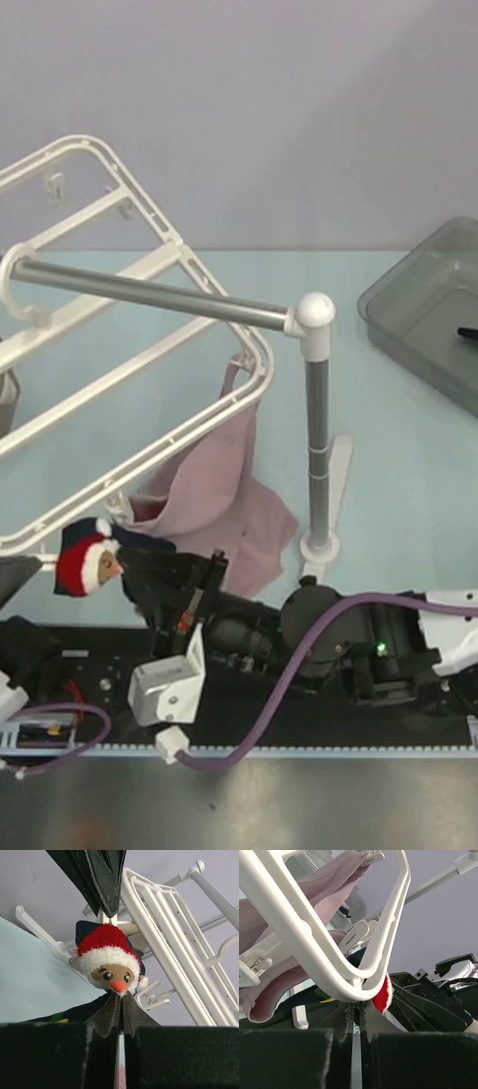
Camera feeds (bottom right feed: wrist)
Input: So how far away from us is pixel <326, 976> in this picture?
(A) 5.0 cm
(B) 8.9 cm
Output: (B)
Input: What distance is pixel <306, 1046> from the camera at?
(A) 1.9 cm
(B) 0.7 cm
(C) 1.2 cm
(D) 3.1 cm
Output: (D)
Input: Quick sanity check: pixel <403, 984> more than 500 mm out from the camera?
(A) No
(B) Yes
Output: (A)
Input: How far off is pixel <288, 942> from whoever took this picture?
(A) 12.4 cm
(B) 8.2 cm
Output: (B)
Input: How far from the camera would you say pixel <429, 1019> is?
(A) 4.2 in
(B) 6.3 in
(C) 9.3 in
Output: (C)
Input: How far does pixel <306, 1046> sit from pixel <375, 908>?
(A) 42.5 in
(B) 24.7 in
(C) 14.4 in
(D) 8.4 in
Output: (A)
